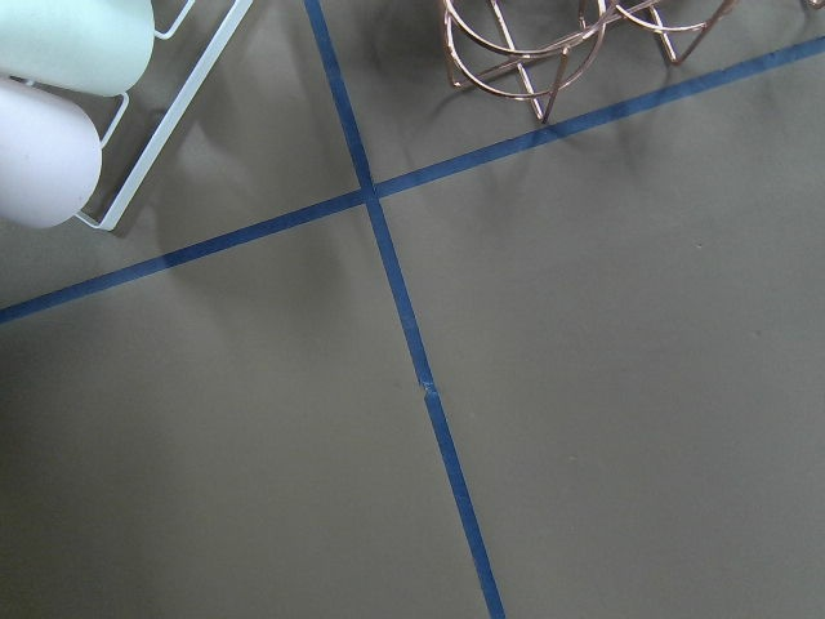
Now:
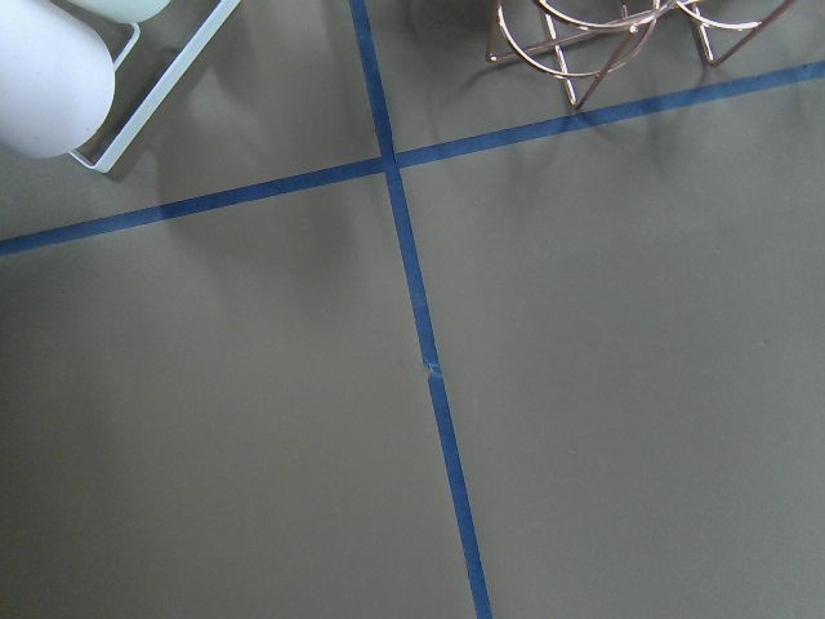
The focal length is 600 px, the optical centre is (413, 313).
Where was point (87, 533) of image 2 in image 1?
[122, 565]
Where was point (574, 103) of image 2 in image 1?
[540, 118]
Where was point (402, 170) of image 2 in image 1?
[382, 200]
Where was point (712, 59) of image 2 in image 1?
[674, 59]
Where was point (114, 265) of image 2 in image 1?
[125, 314]
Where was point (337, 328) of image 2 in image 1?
[334, 355]
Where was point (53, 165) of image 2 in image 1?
[63, 228]
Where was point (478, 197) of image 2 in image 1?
[457, 218]
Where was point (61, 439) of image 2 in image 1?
[92, 479]
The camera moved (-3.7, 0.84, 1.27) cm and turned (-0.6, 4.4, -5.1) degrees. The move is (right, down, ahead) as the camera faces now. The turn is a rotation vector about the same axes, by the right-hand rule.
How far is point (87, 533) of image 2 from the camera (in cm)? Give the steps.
Same point in image 1: (122, 565)
Lens distortion: small
With the camera's turn undone = (122, 565) rotated by (0.6, -4.4, 5.1) degrees = (42, 538)
Parallax in x = 42 - 87 = -45 px
Pixels from centre = 42 - 413 = -371 px
Depth = (focal length · move right - pixels from centre · move ahead) / parallax = (600 · (-3.7) - (-371) · 1.27) / (-45) = (-2220 - (-471.17)) / (-45) = -1748.83 / (-45) = 38.9 cm
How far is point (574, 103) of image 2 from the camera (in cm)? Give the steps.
Same point in image 1: (540, 118)
Lens distortion: small
With the camera's turn undone = (540, 118) rotated by (0.6, -4.4, 5.1) degrees = (510, 124)
Parallax in x = 510 - 574 = -64 px
Pixels from centre = 510 - 413 = 97 px
Depth = (focal length · move right - pixels from centre · move ahead) / parallax = (600 · (-3.7) - 97 · 1.27) / (-64) = (-2220 - 123.19) / (-64) = -2343.19 / (-64) = 36.6 cm
